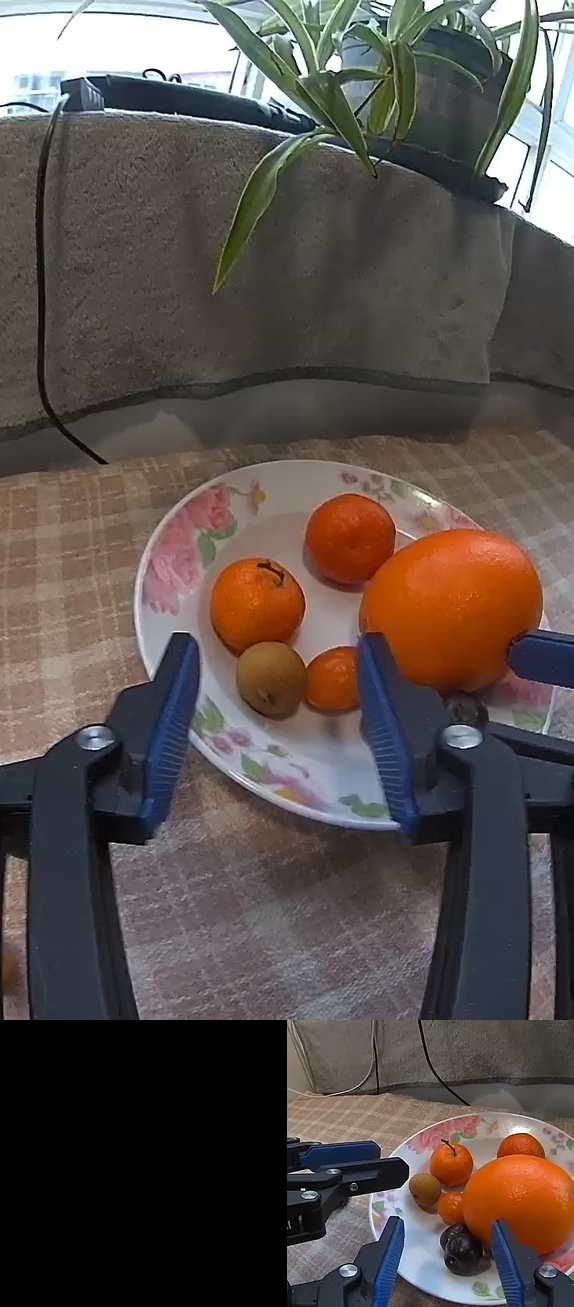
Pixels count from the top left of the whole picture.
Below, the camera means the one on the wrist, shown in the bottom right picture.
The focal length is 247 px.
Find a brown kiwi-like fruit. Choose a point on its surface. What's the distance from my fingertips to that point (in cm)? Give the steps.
Where the fingertips would meet: at (447, 1229), depth ~ 12.9 cm
Brown kiwi-like fruit: at (424, 1189), depth ~ 19.0 cm
Ahead = object depth - fingertip depth = 19.0 - 12.9 = 6.1 cm
Right of the fingertips ~ -1.7 cm
Down from the fingertips ~ -1.5 cm
Distance = sqrt(ahead**2 + right**2 + down**2) = sqrt(6.1**2 + (-1.7)**2 + (-1.5)**2) = 6.5 cm
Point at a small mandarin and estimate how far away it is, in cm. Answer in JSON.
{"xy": [450, 1207], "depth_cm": 17.9}
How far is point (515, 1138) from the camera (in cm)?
19.5
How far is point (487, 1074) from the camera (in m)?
0.306
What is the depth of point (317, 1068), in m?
0.442
